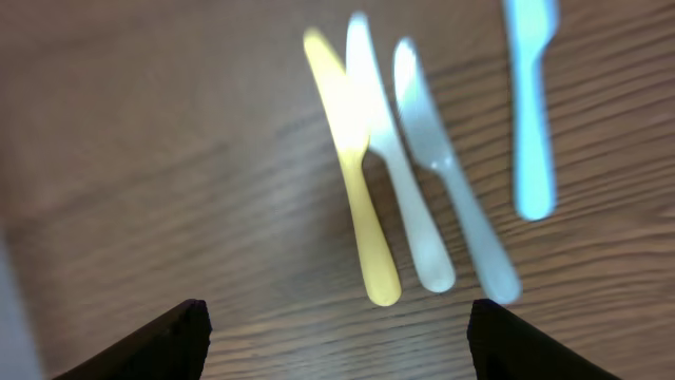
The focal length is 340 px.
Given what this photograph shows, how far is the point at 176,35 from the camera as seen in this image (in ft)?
0.69

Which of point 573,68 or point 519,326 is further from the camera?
point 573,68

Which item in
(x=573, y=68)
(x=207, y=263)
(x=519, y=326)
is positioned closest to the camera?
(x=519, y=326)

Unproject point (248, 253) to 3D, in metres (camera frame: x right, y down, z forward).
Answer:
(-0.058, 0.044, 0.230)

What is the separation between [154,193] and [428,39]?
20.0cm

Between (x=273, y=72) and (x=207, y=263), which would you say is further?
(x=207, y=263)

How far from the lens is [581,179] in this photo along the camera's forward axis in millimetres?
208

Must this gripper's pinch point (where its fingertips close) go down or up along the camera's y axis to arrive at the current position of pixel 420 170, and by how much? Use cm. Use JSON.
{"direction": "up", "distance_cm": 4.6}

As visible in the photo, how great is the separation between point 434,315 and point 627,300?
0.404 feet

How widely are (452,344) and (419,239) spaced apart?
3.10 inches

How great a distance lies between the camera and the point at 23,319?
0.25m

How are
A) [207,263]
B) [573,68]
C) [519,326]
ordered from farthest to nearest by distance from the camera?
[207,263] → [573,68] → [519,326]

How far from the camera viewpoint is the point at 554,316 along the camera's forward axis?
223 mm

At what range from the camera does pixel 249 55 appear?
0.686ft

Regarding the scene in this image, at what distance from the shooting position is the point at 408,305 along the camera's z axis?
8.99 inches

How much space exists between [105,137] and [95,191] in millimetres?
38

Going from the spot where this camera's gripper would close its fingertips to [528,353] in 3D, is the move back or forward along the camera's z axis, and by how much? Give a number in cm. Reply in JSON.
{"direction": "back", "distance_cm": 2.9}

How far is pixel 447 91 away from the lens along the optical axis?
0.20 meters

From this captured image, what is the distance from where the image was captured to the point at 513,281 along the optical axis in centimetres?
21.6

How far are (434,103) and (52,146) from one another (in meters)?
0.25

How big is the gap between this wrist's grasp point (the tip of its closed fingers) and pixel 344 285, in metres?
0.14

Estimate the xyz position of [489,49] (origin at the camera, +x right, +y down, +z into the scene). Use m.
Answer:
(0.091, -0.082, 0.200)

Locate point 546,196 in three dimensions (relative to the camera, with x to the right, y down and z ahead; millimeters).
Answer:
(128, 5, 205)

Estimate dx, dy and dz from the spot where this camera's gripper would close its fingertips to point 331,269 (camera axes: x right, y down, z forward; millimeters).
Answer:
(-2, 19, 133)

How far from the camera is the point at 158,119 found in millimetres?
219

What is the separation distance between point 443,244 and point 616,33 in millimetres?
157
